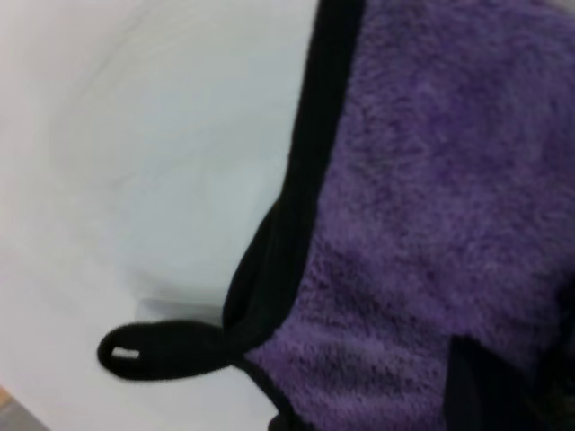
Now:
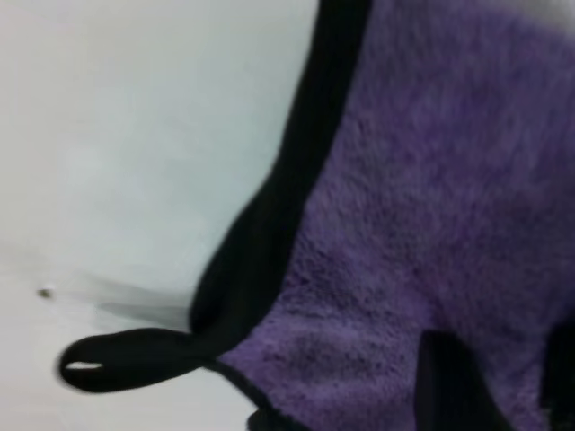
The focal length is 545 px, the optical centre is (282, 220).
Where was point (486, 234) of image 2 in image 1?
moved
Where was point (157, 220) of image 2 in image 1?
out of view
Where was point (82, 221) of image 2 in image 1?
out of view
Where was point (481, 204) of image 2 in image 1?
moved
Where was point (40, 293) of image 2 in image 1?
out of view
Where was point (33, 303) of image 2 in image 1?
out of view
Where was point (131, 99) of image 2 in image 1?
out of view
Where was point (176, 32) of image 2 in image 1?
out of view
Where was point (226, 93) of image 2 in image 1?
out of view
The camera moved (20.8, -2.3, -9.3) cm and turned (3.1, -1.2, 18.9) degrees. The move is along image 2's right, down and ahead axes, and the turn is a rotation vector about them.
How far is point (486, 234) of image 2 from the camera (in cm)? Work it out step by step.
In image 1: it moved, so can't triangulate
Depth ≈ 11.2 cm
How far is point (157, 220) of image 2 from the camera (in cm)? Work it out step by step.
In image 1: out of view, so can't triangulate
Depth ≈ 15.6 cm
